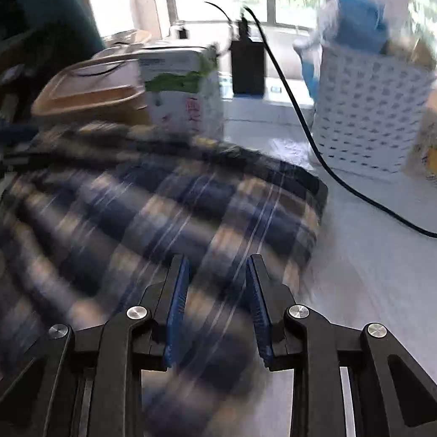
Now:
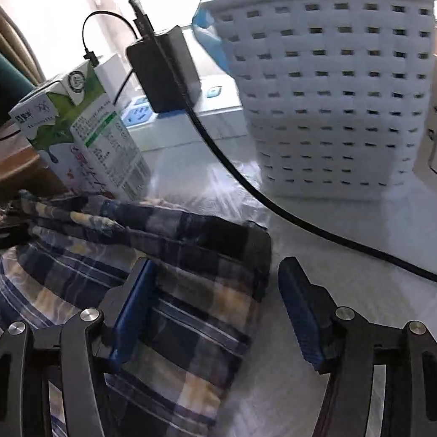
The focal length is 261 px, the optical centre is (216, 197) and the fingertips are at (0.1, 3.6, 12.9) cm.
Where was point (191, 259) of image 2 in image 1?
[289, 186]
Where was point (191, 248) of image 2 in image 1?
[289, 179]
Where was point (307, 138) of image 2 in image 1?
[351, 131]
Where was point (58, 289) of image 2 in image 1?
[175, 195]
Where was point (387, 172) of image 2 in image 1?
[389, 162]
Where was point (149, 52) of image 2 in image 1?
[246, 49]
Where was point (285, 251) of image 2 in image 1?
[331, 201]
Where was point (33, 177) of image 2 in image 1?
[115, 113]
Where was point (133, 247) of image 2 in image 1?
[244, 172]
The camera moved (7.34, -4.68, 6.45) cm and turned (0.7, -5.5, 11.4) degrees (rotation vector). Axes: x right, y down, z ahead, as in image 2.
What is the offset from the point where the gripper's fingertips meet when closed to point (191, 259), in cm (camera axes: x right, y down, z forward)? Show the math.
In image 1: (289, 186)
Lens distortion: small
Corrected for the turn = (289, 186) rotated by (-0.7, 5.5, -11.4) degrees = (313, 172)
Shift in x = 313 - 191 = 122 px
Pixels from centre = 313 - 216 = 97 px
Depth = (focal length · move right - pixels from centre · move ahead) / shift = (261 · 7.34 - 97 · 6.45) / 122 = (1915.74 - 625.65) / 122 = 1290.09 / 122 = 10.6 cm
Right of the camera = (x - centre x) · depth / focal length = (191 - 216) · 10.6 / 261 = -1.0 cm
Down from the camera = (y - centre y) · depth / focal length = (259 - 197) · 10.6 / 261 = 2.5 cm
From the fingertips = (right, down, depth) - fingertips = (-1.0, 2.5, 10.6) - (0.1, 3.6, 12.9) = (-1.1, -1.1, -2.3) cm
If I closed now, would that point be between the fingertips? maybe
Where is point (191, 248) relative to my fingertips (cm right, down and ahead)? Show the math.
In image 1: (289, 179)
Lens distortion: small
Corrected for the turn = (289, 179) rotated by (-0.7, 5.5, -11.4) degrees = (312, 165)
Shift in x = 312 - 191 = 121 px
Pixels from centre = 312 - 216 = 96 px
Depth = (focal length · move right - pixels from centre · move ahead) / shift = (261 · 7.34 - 96 · 6.45) / 121 = (1915.74 - 619.2) / 121 = 1296.54 / 121 = 10.7 cm
Right of the camera = (x - centre x) · depth / focal length = (191 - 216) · 10.7 / 261 = -1.0 cm
Down from the camera = (y - centre y) · depth / focal length = (248 - 197) · 10.7 / 261 = 2.1 cm
From the fingertips = (right, down, depth) - fingertips = (-1.0, 2.1, 10.7) - (0.1, 3.6, 12.9) = (-1.1, -1.5, -2.2) cm
If I closed now, would that point be between the fingertips? no
